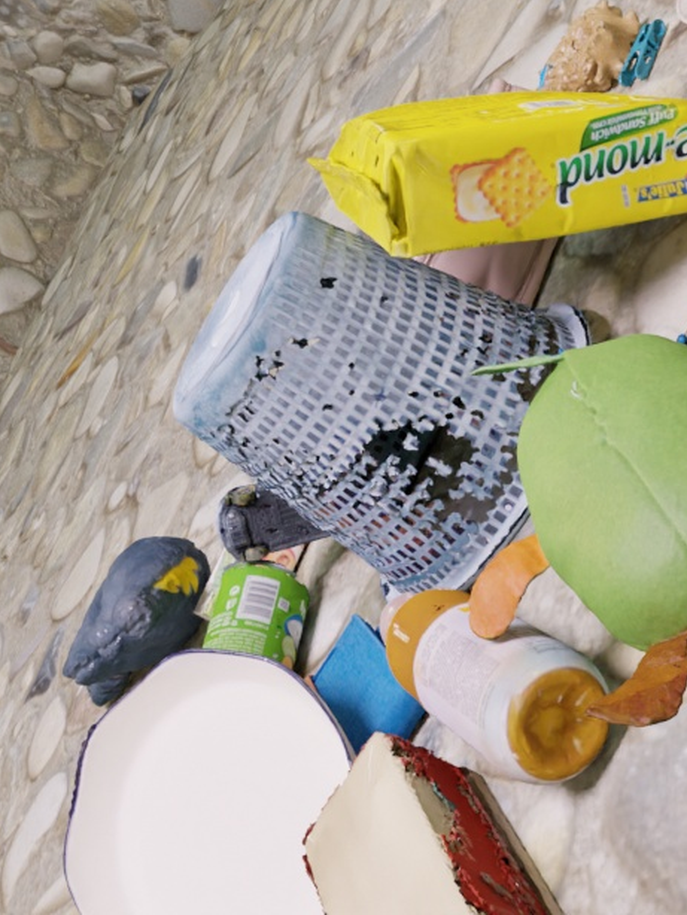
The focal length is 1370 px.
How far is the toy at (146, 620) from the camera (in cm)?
115.8
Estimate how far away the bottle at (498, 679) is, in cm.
71.8
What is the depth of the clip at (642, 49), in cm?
100.9
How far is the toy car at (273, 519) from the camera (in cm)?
99.6
